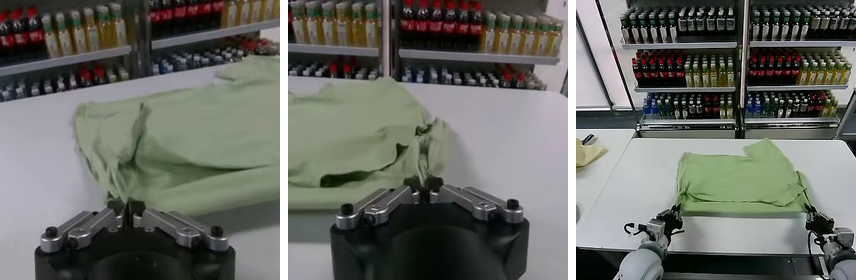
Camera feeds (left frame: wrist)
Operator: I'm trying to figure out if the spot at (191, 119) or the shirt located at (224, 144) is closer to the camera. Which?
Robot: shirt located at (224, 144)
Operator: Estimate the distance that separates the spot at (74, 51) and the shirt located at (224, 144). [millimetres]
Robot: 1149
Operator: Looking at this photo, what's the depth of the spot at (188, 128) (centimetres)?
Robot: 38.2
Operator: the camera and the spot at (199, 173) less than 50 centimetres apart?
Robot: Yes
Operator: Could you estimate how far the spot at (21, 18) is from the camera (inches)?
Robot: 45.9
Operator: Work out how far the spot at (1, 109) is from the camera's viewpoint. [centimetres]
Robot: 50.5
